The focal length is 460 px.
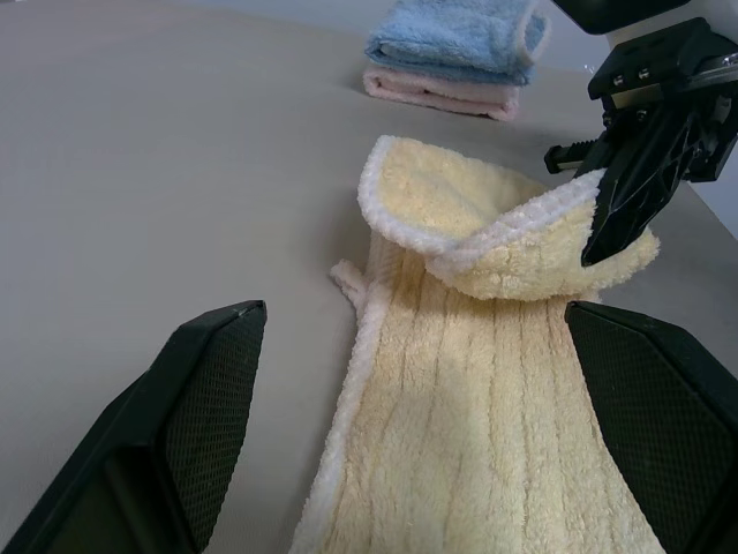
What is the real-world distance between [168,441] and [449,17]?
42.2cm

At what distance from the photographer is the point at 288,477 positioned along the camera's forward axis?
14.3cm

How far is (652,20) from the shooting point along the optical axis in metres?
0.19

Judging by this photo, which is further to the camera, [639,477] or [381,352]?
[381,352]

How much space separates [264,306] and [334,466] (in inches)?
2.78

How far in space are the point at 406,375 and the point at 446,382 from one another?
1.5 cm

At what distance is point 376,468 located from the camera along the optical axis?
14.6cm

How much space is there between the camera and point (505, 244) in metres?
0.16

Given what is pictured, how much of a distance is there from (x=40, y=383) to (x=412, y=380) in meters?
0.13

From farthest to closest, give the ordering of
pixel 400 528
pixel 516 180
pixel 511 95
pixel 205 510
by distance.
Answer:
pixel 511 95
pixel 516 180
pixel 400 528
pixel 205 510

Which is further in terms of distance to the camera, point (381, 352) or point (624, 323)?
point (381, 352)

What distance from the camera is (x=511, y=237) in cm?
16.3

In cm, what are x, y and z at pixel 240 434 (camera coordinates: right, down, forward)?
(-2.5, 2.9, 8.5)

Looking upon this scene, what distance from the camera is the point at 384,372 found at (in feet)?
0.57

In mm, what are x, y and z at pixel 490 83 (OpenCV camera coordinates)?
(105, -173, 396)

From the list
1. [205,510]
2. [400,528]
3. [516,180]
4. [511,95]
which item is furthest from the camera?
[511,95]

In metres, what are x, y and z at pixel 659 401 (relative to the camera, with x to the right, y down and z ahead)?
(0.046, 0.019, 0.072)

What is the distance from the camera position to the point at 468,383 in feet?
0.56

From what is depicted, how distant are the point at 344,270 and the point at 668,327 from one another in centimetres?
15.3

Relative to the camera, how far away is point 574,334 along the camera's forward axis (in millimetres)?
102

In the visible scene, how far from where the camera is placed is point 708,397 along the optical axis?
62mm

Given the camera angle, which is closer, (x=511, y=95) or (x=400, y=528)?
(x=400, y=528)
